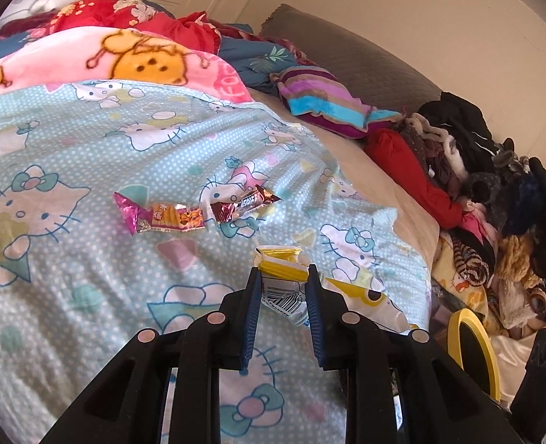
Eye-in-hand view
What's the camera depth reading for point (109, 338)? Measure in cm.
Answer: That's 10.0 cm.
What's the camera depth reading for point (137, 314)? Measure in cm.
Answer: That's 11.9 cm.
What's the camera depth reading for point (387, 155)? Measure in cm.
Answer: That's 73.6 cm.
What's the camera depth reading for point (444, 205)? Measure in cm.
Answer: That's 72.0 cm.
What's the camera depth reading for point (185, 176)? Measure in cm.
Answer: That's 22.6 cm.
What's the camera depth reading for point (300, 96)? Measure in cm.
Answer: That's 57.7 cm.
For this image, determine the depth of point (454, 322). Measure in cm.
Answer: It's 26.0 cm away.
